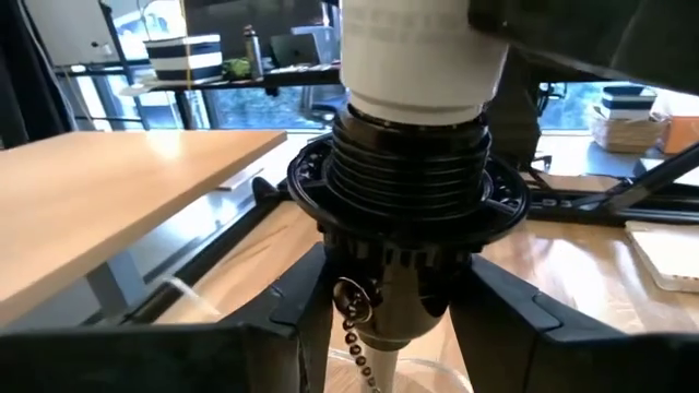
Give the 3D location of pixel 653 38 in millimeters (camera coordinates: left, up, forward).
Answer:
(-43, 23, 50)

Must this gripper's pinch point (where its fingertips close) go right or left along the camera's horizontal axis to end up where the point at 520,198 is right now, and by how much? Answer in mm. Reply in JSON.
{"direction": "right", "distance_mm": 30}

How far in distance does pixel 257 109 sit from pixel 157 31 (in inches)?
58.45

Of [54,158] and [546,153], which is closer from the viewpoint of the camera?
[54,158]

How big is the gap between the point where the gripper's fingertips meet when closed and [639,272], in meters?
0.430

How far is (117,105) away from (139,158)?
3815 mm

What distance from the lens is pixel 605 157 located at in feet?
7.781

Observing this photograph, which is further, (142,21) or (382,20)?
(142,21)

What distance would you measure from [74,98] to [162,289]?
455.3 centimetres

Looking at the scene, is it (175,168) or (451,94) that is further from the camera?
(175,168)

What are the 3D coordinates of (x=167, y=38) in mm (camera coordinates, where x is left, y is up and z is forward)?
(1132, 984, 2145)

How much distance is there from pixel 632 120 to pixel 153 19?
4.198m

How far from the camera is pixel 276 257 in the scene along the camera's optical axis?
19.48 inches

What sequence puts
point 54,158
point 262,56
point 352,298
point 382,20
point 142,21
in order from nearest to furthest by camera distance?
point 382,20 < point 352,298 < point 54,158 < point 262,56 < point 142,21

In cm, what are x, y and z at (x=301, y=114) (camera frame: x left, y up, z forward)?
(41.6, 70.2, 290.8)

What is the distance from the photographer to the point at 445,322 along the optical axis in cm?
35.9

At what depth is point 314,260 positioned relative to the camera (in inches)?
3.60

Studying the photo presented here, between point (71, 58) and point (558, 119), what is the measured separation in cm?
485.2

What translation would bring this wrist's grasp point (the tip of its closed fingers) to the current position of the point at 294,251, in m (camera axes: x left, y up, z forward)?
(0.093, -0.055, 0.392)

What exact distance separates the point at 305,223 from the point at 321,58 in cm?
193.4

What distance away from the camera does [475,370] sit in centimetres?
8.0

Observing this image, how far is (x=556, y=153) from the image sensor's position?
2.514 meters

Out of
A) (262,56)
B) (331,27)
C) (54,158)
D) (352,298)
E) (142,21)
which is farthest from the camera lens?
(142,21)

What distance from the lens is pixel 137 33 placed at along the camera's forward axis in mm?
3584

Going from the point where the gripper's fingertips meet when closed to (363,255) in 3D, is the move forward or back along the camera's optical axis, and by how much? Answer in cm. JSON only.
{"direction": "back", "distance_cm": 3.4}

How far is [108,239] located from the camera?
45.5 centimetres

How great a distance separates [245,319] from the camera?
6.2 cm
